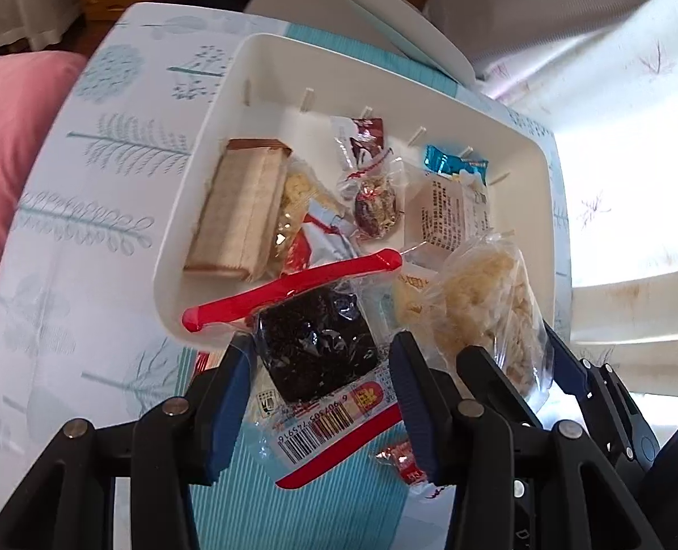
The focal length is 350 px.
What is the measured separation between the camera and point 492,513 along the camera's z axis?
0.161ft

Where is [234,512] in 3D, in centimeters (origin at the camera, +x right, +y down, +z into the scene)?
(-8.9, 21.4, 24.9)

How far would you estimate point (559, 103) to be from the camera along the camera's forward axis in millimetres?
384

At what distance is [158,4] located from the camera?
11.77 inches

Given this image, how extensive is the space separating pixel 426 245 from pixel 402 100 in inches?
5.43

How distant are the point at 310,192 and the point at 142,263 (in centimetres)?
15.6

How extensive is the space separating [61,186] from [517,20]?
0.66 m

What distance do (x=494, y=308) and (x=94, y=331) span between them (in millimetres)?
293

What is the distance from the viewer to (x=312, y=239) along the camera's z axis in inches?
9.37

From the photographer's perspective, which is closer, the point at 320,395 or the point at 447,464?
the point at 447,464

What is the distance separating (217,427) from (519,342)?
15.1 centimetres

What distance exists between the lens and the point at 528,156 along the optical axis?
322mm

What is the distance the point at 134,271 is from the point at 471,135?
348 millimetres

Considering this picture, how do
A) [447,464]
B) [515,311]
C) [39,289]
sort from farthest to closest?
[39,289], [515,311], [447,464]

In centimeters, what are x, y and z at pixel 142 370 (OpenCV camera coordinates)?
(-16.1, 8.2, 24.8)

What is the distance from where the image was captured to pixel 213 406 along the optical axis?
0.08 m

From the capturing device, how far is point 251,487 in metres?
0.26

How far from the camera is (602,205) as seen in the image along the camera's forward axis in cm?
37.6

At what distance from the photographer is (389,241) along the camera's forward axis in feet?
1.03

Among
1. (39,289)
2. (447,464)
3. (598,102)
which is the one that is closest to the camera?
(447,464)

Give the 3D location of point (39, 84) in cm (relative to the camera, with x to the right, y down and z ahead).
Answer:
(-48.0, -30.1, 34.0)

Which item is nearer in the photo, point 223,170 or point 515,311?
point 515,311

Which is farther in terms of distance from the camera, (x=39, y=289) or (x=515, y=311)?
(x=39, y=289)
